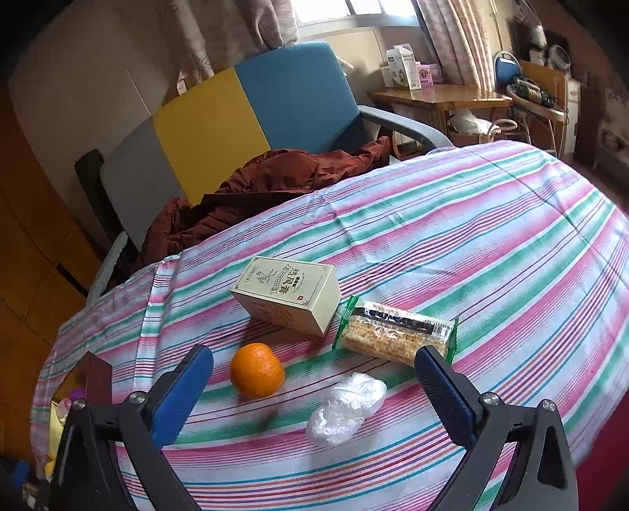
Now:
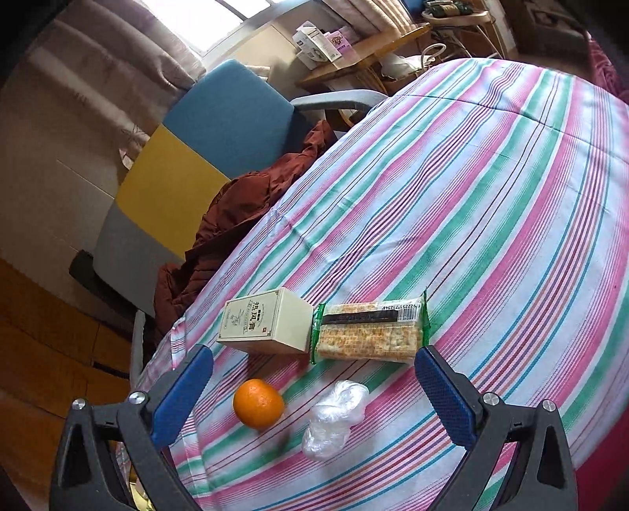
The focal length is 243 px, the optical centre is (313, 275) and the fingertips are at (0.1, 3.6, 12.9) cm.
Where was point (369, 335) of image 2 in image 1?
[403, 338]
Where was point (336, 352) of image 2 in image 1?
[365, 344]
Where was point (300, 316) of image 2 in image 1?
[333, 299]
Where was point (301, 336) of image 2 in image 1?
[326, 319]
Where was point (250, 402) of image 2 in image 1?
[257, 366]
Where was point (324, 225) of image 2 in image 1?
[371, 228]
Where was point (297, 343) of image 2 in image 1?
[322, 323]
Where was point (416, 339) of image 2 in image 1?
[444, 355]
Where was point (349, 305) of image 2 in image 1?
[385, 306]
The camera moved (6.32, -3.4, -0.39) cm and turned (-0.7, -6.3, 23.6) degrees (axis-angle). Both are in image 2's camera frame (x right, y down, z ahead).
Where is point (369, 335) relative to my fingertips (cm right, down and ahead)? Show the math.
In image 1: (403, 338)
Lens distortion: too large to triangulate
Depth by eye ~ 17.8 cm
Right of the camera ~ 4.3 cm
Down from the camera ~ 4.6 cm
From the fingertips = (right, down, depth) - fingertips = (4.3, 4.6, 17.8) - (0.1, 3.6, 12.9) = (4.2, 1.0, 4.9) cm
Is that point where the fingertips would close? no
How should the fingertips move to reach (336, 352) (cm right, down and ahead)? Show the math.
In image 1: (365, 344)
Lens distortion: small
With the camera's turn undone = (365, 344) rotated by (0.7, 6.3, -23.6) degrees = (417, 310)
Shift in x = 417 - 336 = 81 px
Pixels from centre = 417 - 313 = 104 px
Depth = (focal length * move right - pixels from centre * move ahead) / shift = (243 * 6.32 - 104 * (-0.39)) / 81 = (1535.76 - (-40.56)) / 81 = 1576.32 / 81 = 19.5 cm
Right of the camera ~ 1.9 cm
Down from the camera ~ 6.4 cm
From the fingertips = (right, down, depth) - fingertips = (1.9, 6.4, 19.5) - (0.1, 3.6, 12.9) = (1.8, 2.8, 6.6) cm
Is that point where the fingertips would close? no
